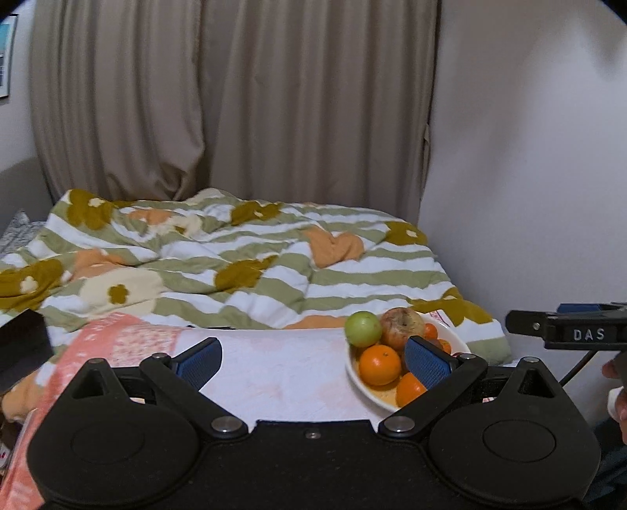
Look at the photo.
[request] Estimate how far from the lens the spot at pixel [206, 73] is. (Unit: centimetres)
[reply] 106.3
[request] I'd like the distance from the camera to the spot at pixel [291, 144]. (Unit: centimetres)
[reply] 135.4
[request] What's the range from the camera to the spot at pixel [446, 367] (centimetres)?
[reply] 10.1
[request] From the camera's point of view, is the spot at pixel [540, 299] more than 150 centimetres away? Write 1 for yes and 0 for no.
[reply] 0
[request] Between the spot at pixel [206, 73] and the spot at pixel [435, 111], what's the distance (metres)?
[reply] 1.101
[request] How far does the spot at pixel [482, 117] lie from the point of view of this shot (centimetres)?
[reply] 85.0
